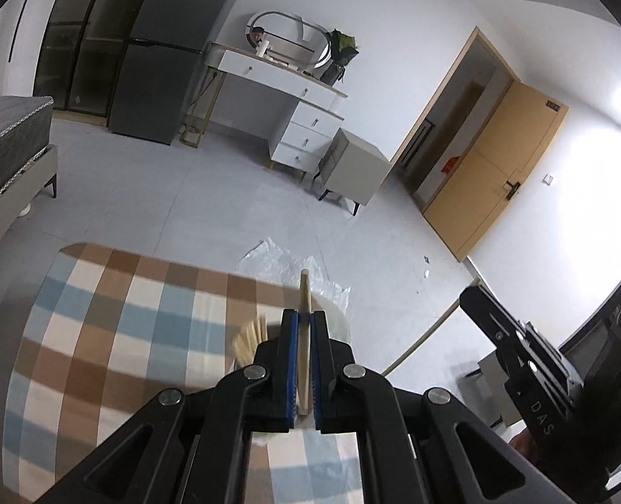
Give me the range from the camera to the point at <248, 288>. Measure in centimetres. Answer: 55.1 centimetres
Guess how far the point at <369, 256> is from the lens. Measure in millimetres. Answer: 1659 millimetres
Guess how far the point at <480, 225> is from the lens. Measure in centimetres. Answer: 232.9 centimetres
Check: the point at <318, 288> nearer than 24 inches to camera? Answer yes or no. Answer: no
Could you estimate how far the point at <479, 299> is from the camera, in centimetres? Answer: 14.1 centimetres
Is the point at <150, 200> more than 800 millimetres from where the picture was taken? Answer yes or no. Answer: yes
